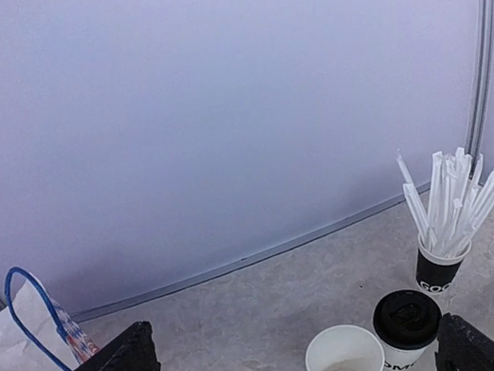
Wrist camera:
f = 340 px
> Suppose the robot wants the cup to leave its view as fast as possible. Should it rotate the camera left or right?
Left.
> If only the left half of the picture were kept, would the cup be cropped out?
Yes.
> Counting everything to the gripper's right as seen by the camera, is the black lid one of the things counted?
Yes.
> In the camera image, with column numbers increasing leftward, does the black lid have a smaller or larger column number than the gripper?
Smaller.
